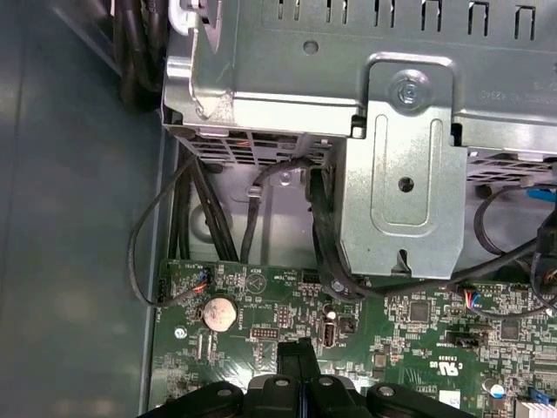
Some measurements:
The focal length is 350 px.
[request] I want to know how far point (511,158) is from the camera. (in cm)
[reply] 15.0 centimeters
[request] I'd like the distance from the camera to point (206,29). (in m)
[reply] 0.130 meters
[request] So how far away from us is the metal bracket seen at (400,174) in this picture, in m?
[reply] 0.133 meters
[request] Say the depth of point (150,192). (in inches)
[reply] 7.6 inches
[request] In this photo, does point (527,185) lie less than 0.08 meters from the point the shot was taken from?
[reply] no
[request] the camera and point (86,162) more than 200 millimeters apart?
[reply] no
